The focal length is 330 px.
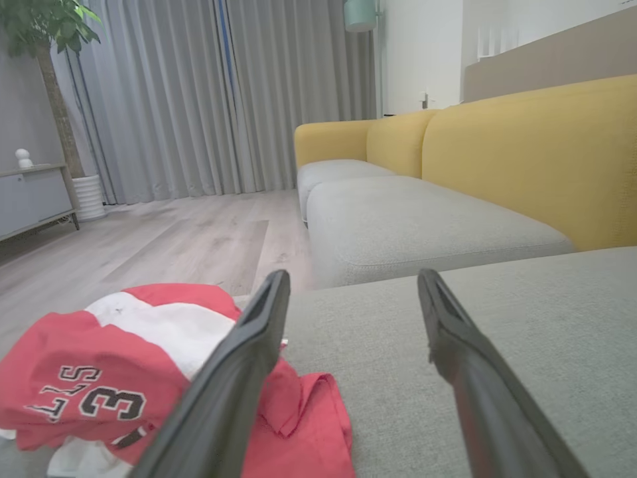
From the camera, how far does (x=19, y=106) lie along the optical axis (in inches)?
102.18

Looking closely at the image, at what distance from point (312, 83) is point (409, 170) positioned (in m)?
2.129

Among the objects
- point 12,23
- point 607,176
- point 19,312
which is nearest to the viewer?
point 607,176

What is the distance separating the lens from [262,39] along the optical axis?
10.764 ft

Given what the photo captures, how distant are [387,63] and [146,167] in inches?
102.78

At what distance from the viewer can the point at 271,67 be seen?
3.354 meters

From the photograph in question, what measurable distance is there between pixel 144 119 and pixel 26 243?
5.409ft

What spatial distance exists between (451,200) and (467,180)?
0.321 m

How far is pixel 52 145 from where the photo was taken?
9.512 feet

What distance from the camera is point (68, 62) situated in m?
3.189

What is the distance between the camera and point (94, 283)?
1547mm

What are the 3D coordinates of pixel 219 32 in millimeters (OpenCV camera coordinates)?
(-937, -1967, 3243)

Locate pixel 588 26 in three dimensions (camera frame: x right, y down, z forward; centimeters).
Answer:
(85.8, -68.5, 94.3)

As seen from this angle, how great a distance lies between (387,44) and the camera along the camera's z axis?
292.2 cm

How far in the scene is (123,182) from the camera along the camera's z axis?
354.6 centimetres

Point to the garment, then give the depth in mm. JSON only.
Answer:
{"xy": [93, 384], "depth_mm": 184}

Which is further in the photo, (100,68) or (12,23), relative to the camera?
(100,68)
